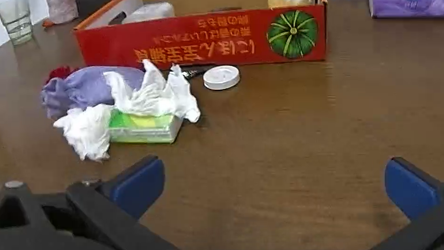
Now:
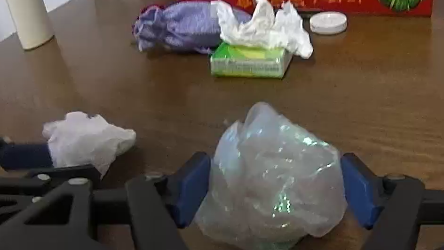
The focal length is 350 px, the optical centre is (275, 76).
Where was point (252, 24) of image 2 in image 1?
[141, 93]
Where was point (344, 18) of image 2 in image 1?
[236, 72]
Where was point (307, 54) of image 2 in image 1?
[195, 118]
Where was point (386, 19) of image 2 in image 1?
[281, 66]
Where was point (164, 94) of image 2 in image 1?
[71, 164]
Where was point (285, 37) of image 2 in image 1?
[173, 103]
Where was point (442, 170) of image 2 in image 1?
[316, 232]
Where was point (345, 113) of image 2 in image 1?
[229, 178]
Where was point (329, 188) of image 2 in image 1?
out of view
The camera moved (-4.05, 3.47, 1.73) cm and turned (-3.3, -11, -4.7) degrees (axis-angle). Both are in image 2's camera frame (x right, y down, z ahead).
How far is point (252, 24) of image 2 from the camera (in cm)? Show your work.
Match in image 1: (141, 93)
Lens distortion: too large to triangulate
Depth by eye ≈ 29.7 cm
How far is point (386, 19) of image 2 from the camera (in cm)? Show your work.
Match in image 1: (281, 66)
Lens distortion: too large to triangulate
Depth by eye ≈ 37.3 cm
